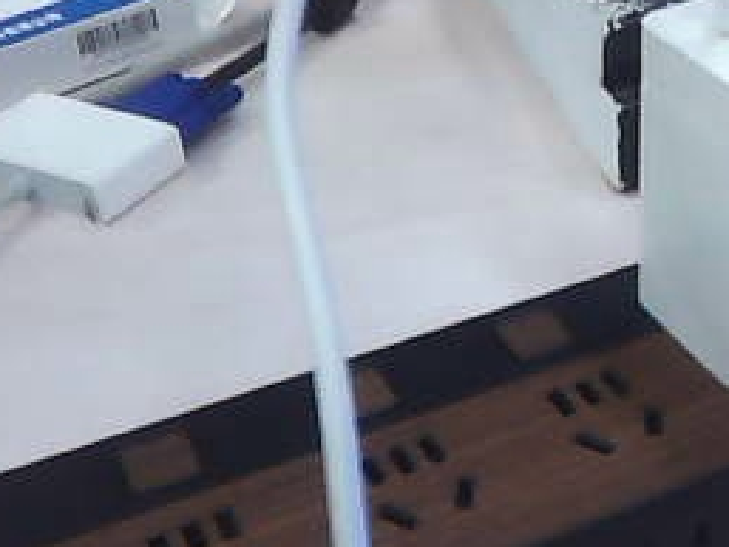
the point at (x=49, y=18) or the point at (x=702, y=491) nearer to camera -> point at (x=702, y=491)
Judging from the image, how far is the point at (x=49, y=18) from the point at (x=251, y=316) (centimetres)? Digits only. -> 17.2
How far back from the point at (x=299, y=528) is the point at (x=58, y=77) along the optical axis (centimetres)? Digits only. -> 22.9
